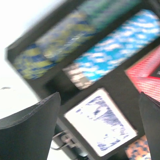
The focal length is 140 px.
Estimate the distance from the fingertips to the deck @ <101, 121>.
7.5 cm
